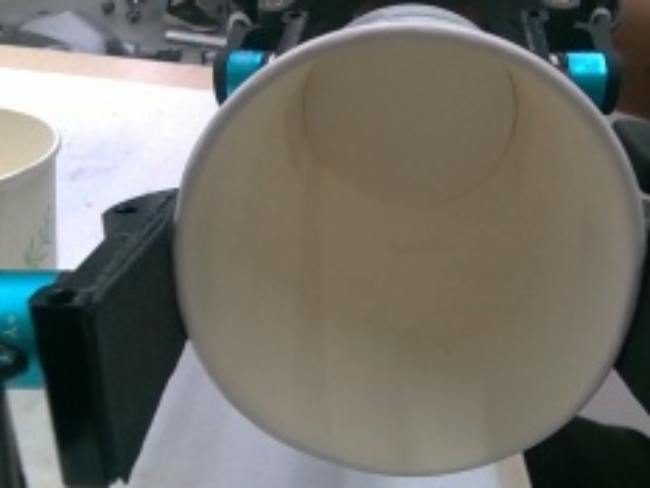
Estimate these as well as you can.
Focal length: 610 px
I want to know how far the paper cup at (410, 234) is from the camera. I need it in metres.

Maybe 0.143 metres.

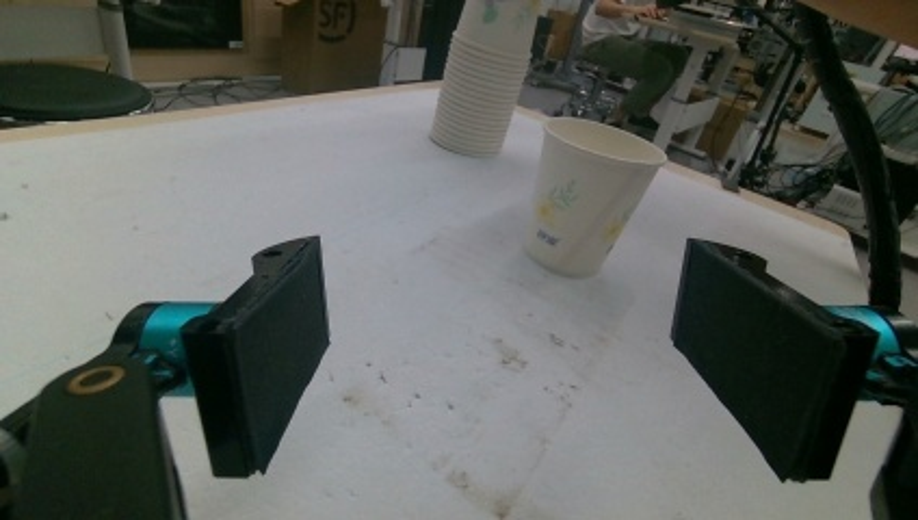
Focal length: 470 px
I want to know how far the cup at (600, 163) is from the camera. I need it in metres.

Maybe 0.247 metres.

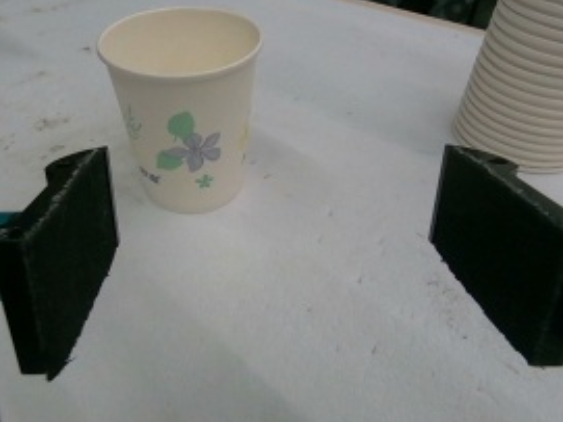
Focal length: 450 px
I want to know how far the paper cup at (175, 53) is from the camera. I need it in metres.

Maybe 0.224 metres.

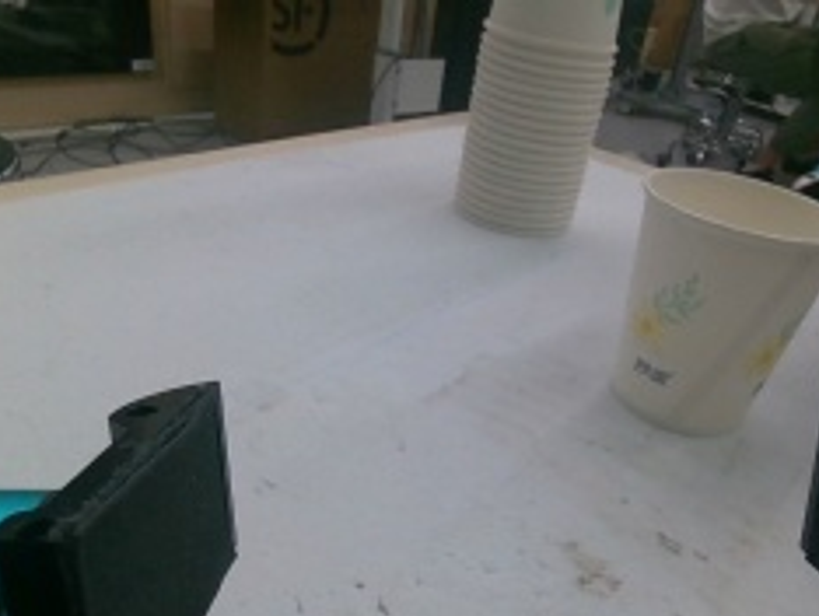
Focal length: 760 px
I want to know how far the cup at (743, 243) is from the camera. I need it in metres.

Maybe 0.235 metres.

